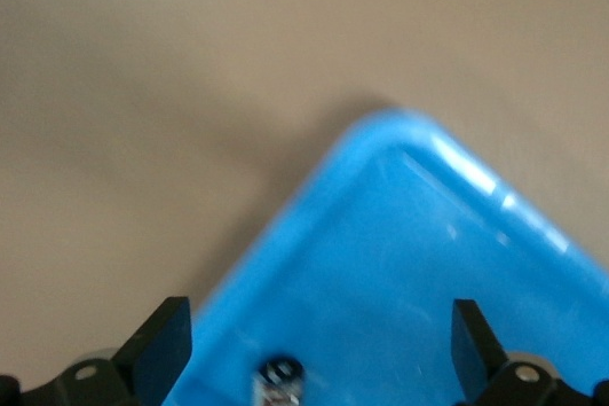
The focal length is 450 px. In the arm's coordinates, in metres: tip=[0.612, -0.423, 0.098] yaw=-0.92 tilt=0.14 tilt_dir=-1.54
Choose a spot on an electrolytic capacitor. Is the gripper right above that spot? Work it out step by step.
Electrolytic capacitor: at (281, 376)
Spot straight below the gripper: (313, 236)
Gap right in the picture ≈ -0.022 m
Gap up in the picture ≈ -0.081 m
Picture right, in the arm's axes = (cos(yaw), sin(yaw)) = (cos(-0.92), sin(-0.92)) = (0.606, -0.796)
Picture up, in the arm's axes = (-sin(yaw), cos(yaw)) = (0.796, 0.606)
Move = gap right · picture right + gap up · picture up = -0.022 · (0.606, -0.796) + (-0.081) · (0.796, 0.606) = (-0.078, -0.032) m
New position = tip + move = (0.612, -0.423) + (-0.078, -0.032) = (0.534, -0.455) m
Length of the move = √((-0.078)² + (-0.032)²) = 0.084 m
Lined up (within 0.02 m)? 0.084 ≥ 0.02, so no
